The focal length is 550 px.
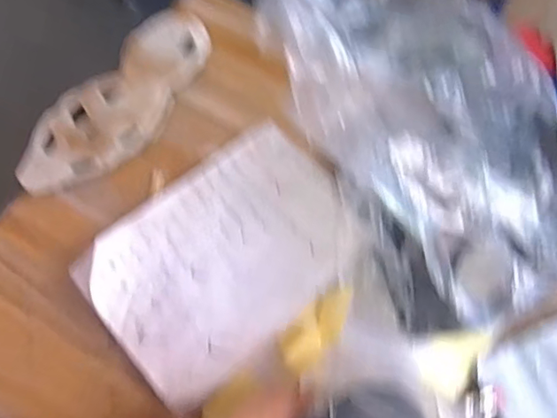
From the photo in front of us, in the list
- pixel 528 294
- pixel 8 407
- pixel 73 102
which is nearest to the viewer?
pixel 528 294

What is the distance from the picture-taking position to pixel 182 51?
688 millimetres

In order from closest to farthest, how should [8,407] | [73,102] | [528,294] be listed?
1. [528,294]
2. [8,407]
3. [73,102]

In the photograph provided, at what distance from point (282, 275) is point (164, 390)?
0.174 meters

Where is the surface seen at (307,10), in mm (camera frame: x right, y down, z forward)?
(25, -174, 477)

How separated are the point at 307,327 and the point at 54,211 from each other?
1.053 feet

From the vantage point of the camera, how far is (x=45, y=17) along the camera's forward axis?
6.060ft

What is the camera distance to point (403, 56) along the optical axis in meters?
0.599

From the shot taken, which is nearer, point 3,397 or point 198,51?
point 3,397

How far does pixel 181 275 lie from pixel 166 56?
27.2 cm

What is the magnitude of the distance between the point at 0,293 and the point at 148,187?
0.662 feet

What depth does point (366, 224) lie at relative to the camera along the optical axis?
1.933 ft

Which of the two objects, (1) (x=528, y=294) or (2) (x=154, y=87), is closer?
(1) (x=528, y=294)

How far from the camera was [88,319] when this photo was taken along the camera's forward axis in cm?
62.9

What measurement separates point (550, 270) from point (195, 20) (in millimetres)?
524

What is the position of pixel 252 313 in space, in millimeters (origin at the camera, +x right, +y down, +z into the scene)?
(-29, 117, 620)

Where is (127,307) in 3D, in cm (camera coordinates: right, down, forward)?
(-16.6, 10.8, 61.1)

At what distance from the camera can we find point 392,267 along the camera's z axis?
56.2 centimetres

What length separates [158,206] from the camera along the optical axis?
2.141ft

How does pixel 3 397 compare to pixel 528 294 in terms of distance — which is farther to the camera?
pixel 3 397

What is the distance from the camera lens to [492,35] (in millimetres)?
552

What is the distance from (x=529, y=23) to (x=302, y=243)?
78.6 centimetres

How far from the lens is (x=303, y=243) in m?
0.638
